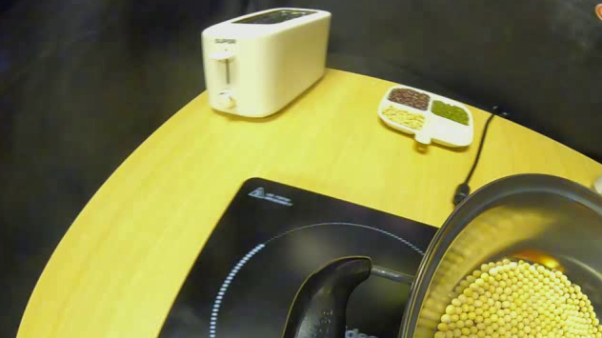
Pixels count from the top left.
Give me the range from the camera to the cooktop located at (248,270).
8.8 inches
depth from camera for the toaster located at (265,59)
15.4 inches
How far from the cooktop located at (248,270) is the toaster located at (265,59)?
12.1 inches
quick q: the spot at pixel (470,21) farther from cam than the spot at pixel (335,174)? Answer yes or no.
yes
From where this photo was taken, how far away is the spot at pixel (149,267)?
10.9 inches
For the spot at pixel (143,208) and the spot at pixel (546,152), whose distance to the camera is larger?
the spot at pixel (546,152)
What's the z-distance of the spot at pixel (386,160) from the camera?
15.8 inches
